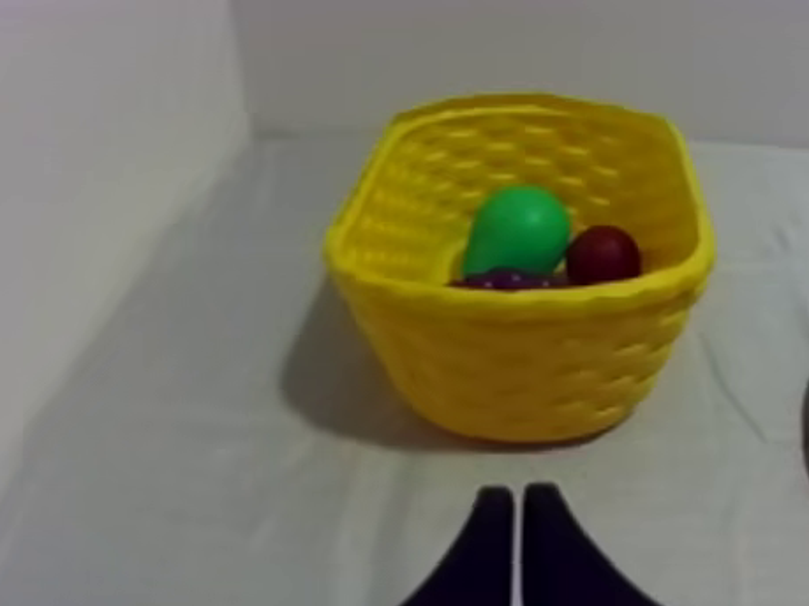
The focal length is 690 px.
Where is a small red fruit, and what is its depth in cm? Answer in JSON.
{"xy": [603, 256], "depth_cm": 39.9}
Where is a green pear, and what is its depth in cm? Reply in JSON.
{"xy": [520, 229], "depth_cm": 41.9}
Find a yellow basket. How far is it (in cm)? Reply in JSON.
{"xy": [520, 362], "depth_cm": 29.6}
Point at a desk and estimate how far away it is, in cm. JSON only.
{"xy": [173, 513], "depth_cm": 31.7}
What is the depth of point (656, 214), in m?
0.411
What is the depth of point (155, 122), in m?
0.502
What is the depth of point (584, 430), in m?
0.339
